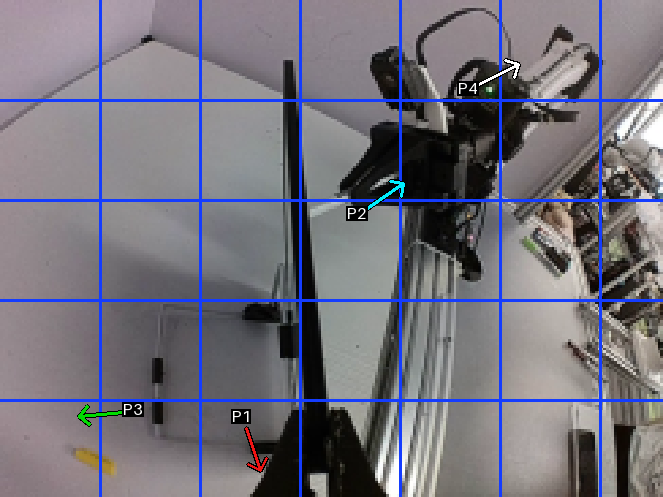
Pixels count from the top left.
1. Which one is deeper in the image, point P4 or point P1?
Point P4
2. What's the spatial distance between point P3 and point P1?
19.5 cm
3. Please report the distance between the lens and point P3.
26.6 cm
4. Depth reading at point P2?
31.2 cm
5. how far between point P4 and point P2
53.9 cm
